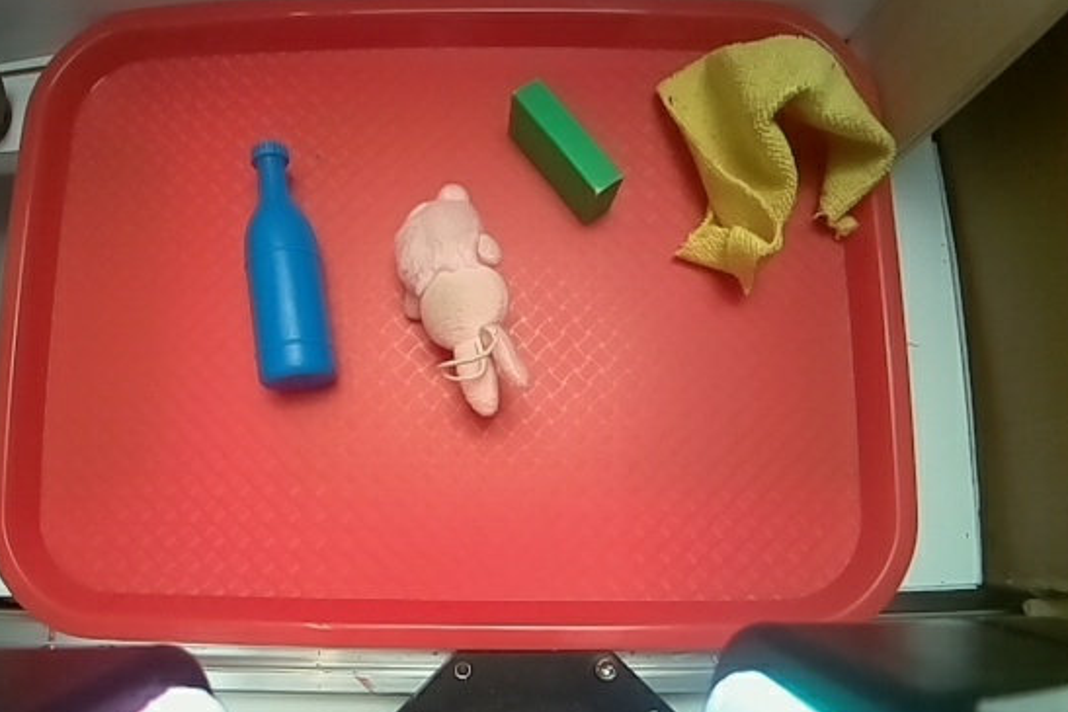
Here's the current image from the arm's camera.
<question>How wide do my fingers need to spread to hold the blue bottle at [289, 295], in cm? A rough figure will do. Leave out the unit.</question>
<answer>3</answer>
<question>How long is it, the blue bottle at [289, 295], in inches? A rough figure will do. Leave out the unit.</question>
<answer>4</answer>
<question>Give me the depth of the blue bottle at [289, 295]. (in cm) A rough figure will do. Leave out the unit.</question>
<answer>27</answer>
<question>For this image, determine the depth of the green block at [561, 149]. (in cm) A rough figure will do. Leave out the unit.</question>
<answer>27</answer>
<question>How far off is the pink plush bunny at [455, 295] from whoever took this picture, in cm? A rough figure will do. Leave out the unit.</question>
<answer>26</answer>
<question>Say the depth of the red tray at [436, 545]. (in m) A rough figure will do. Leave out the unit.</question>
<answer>0.29</answer>
